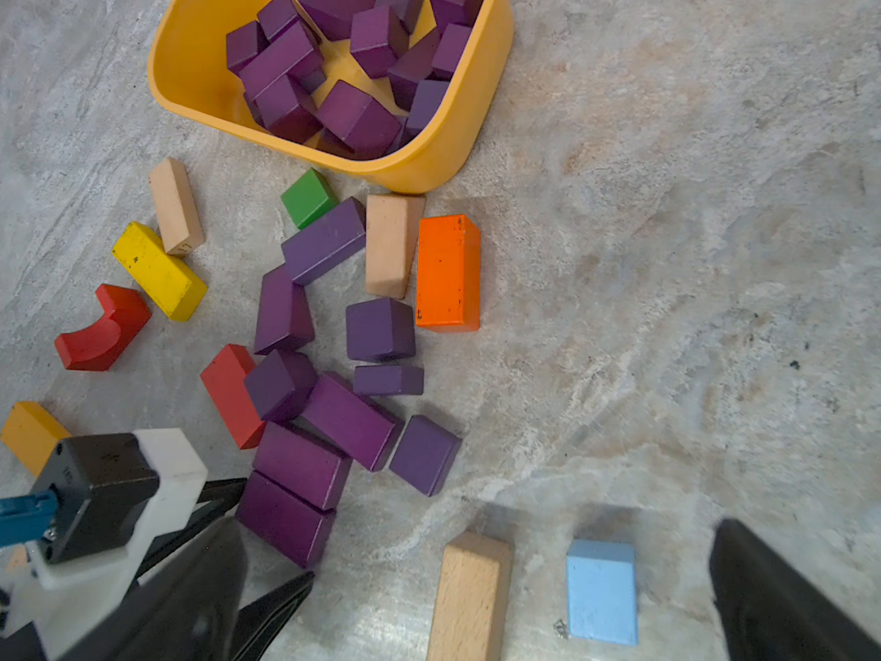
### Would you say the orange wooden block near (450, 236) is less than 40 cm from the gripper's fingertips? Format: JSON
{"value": true}

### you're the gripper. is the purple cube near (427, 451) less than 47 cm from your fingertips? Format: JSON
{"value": true}

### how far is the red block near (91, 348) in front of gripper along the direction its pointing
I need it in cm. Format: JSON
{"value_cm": 24.6}

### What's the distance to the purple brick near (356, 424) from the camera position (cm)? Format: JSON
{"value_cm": 29.4}

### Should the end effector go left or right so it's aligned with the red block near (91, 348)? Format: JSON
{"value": "left"}

